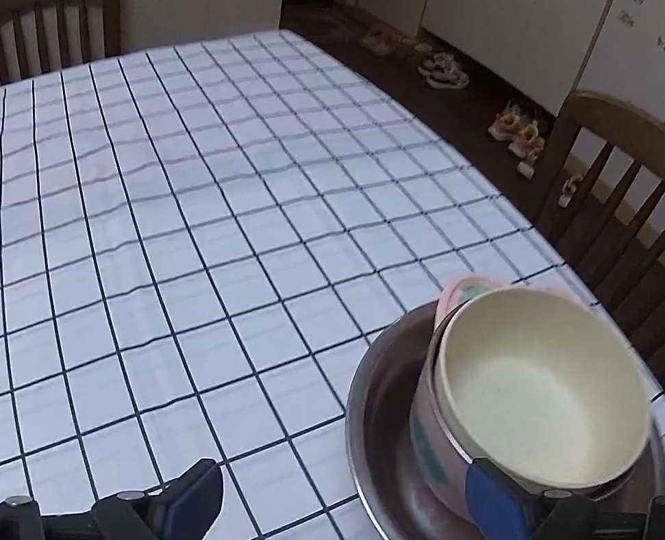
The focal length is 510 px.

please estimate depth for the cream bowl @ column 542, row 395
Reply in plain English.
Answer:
It's 25.3 centimeters away.
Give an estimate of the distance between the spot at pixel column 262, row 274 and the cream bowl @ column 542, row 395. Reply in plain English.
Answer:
Approximately 20.5 centimeters.
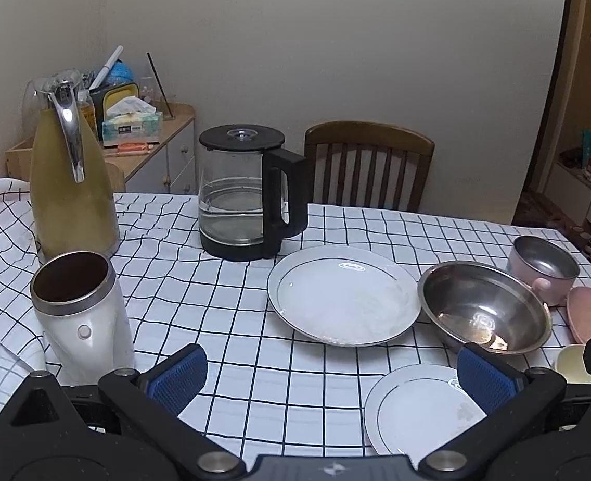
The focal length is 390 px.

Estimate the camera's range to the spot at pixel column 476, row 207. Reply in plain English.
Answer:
The spot at pixel column 476, row 207 sits about 143.7 centimeters away.
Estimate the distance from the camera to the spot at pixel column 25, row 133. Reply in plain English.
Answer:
Looks like 78.0 centimeters.
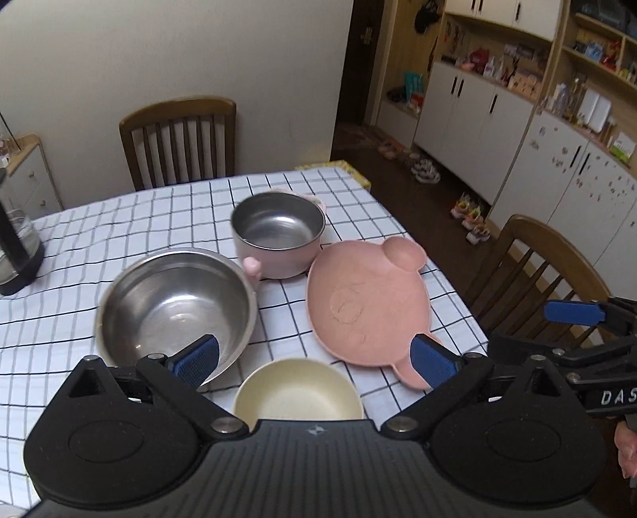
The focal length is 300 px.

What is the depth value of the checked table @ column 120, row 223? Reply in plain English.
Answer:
It's about 44.4 centimeters away.
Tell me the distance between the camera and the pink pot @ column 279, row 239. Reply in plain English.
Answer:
Estimated at 42.0 centimeters.
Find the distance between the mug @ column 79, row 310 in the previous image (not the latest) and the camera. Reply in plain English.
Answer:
Approximately 29.4 centimeters.
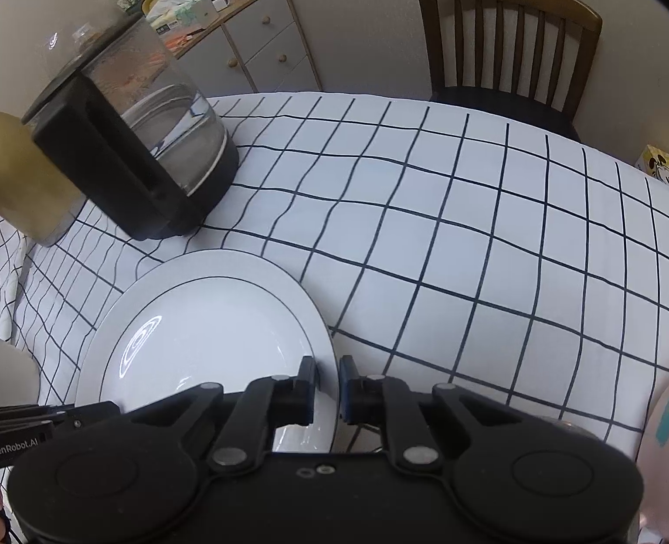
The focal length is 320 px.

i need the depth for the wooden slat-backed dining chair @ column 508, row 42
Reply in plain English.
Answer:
Its depth is about 59.1 centimeters.
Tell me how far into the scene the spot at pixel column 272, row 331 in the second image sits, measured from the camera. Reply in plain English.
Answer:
46.6 centimeters from the camera.
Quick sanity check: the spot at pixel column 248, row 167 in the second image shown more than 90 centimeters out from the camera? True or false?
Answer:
False.
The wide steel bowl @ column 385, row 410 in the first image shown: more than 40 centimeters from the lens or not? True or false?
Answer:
False.
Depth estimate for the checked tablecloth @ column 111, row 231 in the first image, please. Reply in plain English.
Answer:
That's 37.5 centimeters.
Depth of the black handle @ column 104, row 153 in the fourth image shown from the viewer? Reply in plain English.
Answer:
Estimated at 13.5 centimeters.
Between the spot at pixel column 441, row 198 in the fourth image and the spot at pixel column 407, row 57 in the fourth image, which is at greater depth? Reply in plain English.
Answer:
The spot at pixel column 407, row 57 in the fourth image lies farther out.
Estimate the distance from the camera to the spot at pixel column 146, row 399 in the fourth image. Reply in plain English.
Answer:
Somewhere near 17.9 centimeters.
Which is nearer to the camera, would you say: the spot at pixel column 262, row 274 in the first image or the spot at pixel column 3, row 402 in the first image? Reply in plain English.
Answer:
Should be the spot at pixel column 3, row 402 in the first image.
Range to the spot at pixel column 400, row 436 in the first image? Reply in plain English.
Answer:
26.4 centimeters or so.
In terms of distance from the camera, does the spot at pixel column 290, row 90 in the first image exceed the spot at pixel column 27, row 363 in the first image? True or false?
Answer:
True.
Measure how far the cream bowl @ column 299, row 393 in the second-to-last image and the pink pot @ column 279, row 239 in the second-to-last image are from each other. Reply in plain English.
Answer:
Roughly 21.6 centimeters in a straight line.
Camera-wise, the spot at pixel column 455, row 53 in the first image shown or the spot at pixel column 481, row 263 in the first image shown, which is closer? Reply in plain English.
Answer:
The spot at pixel column 481, row 263 in the first image shown is in front.
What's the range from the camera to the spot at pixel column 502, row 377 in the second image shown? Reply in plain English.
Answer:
About 9.9 centimeters from the camera.
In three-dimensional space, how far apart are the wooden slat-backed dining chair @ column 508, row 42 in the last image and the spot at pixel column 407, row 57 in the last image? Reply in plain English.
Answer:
Around 30.5 centimeters, point to point.
